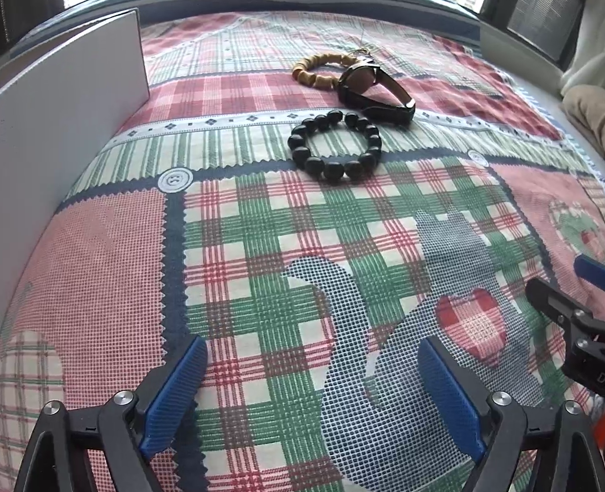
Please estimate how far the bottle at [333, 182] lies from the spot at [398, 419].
This photo doesn't show any bottle.
Report the point-to-point distance between the spot at [199, 163] and the spot at [259, 38].
The straight-line distance between the spot at [199, 163] and the spot at [259, 38] is 309 millimetres.
If you measured from the camera, would the spot at [200, 410] or the spot at [234, 123] be closer?
Depth-wise, of the spot at [200, 410] and the spot at [234, 123], the nearer is the spot at [200, 410].
Find the dark strapped watch. Give the pixel, then the depth in mm.
[376, 89], 262 millimetres
